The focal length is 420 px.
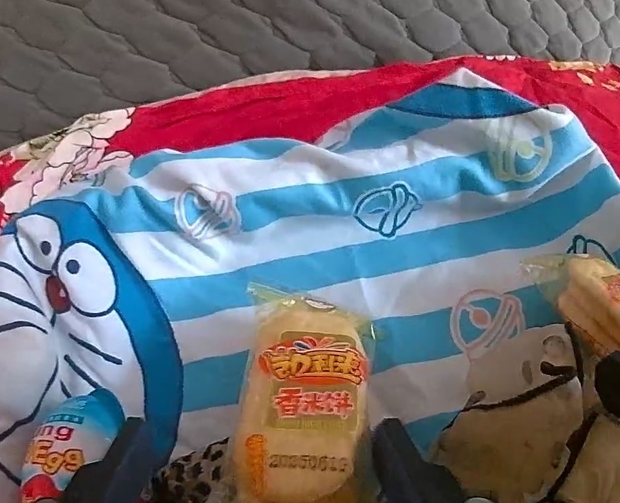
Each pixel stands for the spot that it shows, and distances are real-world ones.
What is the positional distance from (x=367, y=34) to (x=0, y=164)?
0.34m

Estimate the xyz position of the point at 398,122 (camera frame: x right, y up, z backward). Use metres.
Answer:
(0.043, 0.062, -0.192)

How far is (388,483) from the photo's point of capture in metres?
0.09

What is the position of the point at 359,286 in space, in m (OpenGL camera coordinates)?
(0.022, -0.015, -0.184)

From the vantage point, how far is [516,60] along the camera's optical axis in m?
0.34

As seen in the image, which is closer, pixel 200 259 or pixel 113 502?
pixel 113 502

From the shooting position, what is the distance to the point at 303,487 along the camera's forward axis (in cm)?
9.4

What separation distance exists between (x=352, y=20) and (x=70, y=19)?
25.6 cm

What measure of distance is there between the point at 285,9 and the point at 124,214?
269mm

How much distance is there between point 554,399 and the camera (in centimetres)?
8.9

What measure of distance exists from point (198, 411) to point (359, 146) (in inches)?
5.43

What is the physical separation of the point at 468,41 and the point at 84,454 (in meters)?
0.47

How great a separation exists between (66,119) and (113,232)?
0.25m

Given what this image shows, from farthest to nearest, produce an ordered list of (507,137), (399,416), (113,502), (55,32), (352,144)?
1. (55,32)
2. (352,144)
3. (507,137)
4. (399,416)
5. (113,502)

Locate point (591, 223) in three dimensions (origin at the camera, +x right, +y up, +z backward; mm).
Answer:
(138, 19, -172)

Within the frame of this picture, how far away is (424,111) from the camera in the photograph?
0.19 m

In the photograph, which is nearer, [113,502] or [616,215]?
[113,502]

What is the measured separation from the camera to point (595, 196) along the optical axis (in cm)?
17.1

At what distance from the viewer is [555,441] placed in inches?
3.36

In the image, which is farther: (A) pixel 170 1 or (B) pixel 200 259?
(A) pixel 170 1

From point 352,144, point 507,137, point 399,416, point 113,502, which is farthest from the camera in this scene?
point 352,144

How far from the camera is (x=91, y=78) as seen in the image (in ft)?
1.07

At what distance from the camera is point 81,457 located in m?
0.10
